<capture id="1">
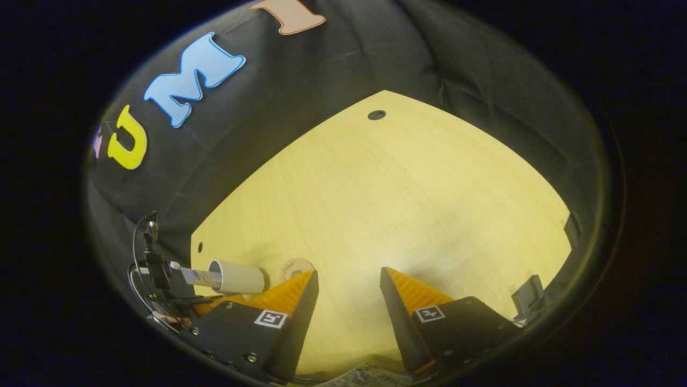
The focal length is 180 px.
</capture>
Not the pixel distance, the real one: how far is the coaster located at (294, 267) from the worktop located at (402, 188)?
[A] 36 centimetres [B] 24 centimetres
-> B
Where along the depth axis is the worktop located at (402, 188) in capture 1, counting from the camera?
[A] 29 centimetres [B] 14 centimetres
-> A
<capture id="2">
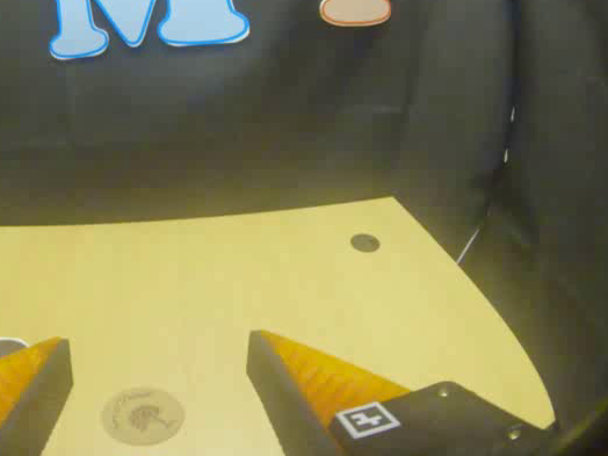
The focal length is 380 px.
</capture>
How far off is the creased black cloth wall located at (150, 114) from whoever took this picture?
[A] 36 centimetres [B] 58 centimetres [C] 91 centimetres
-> B
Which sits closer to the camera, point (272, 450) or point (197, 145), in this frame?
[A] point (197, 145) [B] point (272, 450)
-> B
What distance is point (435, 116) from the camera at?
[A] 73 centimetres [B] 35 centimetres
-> A
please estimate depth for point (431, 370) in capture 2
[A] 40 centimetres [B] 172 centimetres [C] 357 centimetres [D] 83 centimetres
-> A
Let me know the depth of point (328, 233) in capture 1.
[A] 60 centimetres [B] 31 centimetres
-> B
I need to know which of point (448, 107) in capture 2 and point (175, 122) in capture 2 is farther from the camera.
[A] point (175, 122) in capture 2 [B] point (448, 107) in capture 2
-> B
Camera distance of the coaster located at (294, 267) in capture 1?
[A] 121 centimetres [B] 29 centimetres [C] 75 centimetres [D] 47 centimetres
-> B
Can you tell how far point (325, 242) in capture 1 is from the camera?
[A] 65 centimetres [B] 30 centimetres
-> B
